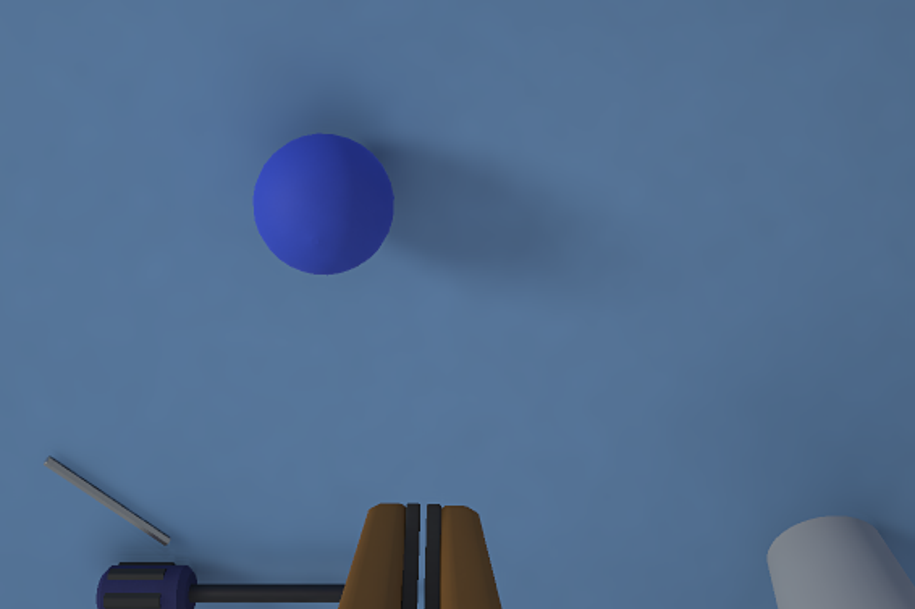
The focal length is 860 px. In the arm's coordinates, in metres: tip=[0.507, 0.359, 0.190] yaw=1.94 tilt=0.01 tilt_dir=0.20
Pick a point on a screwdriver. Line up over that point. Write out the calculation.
Screwdriver: pixel (181, 588)
Spot straight below the gripper: (435, 139)
Offset right in the picture ≈ -0.107 m
Offset up in the picture ≈ -0.212 m
Picture right, in the arm's axes = (cos(yaw), sin(yaw)) = (cos(1.94), sin(1.94)) = (-0.361, 0.933)
Picture up, in the arm's axes = (-sin(yaw), cos(yaw)) = (-0.933, -0.361)
Move = offset right × picture right + offset up × picture up = -0.107 × (-0.361, 0.933) + (-0.212) × (-0.933, -0.361) = (0.236, -0.023) m
Target = tip + move = (0.507, 0.359) + (0.236, -0.023) = (0.743, 0.336) m
Distance to move = √(0.236² + (-0.023)²) = 0.237 m
Lined up before the move (within 0.02 m)? 0.237 ≥ 0.02, so no
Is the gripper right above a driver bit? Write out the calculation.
Driver bit: pixel (105, 499)
Spot straight below the gripper: (435, 139)
Offset right in the picture ≈ -0.138 m
Offset up in the picture ≈ -0.172 m
Picture right, in the arm's axes = (cos(yaw), sin(yaw)) = (cos(1.94), sin(1.94)) = (-0.361, 0.933)
Picture up, in the arm's axes = (-sin(yaw), cos(yaw)) = (-0.933, -0.361)
Move = offset right × picture right + offset up × picture up = -0.138 × (-0.361, 0.933) + (-0.172) × (-0.933, -0.361) = (0.210, -0.067) m
Target = tip + move = (0.507, 0.359) + (0.210, -0.067) = (0.717, 0.292) m
Distance to move = √(0.210² + (-0.067)²) = 0.220 m
Lined up (within 0.02 m)? 0.220 ≥ 0.02, so no
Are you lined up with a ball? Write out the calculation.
Ball: pixel (324, 204)
Spot straight below the gripper: (435, 139)
Offset right in the picture ≈ -0.031 m
Offset up in the picture ≈ -0.002 m
Picture right, in the arm's axes = (cos(yaw), sin(yaw)) = (cos(1.94), sin(1.94)) = (-0.361, 0.933)
Picture up, in the arm's axes = (-sin(yaw), cos(yaw)) = (-0.933, -0.361)
Move = offset right × picture right + offset up × picture up = -0.031 × (-0.361, 0.933) + (-0.002) × (-0.933, -0.361) = (0.013, -0.028) m
Target = tip + move = (0.507, 0.359) + (0.013, -0.028) = (0.520, 0.331) m
Distance to move = √(0.013² + (-0.028)²) = 0.031 m
Lined up (within 0.02 m)? 0.031 ≥ 0.02, so no
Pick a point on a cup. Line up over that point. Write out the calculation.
Cup: pixel (844, 601)
Spot straight below the gripper: (435, 139)
Offset right in the picture ≈ 0.160 m
Offset up in the picture ≈ -0.167 m
Picture right, in the arm's axes = (cos(yaw), sin(yaw)) = (cos(1.94), sin(1.94)) = (-0.361, 0.933)
Picture up, in the arm's axes = (-sin(yaw), cos(yaw)) = (-0.933, -0.361)
Move = offset right × picture right + offset up × picture up = 0.160 × (-0.361, 0.933) + (-0.167) × (-0.933, -0.361) = (0.098, 0.210) m
Target = tip + move = (0.507, 0.359) + (0.098, 0.210) = (0.605, 0.569) m
Distance to move = √(0.098² + 0.210²) = 0.232 m
Lined up before the move (within 0.02 m)? 0.232 ≥ 0.02, so no
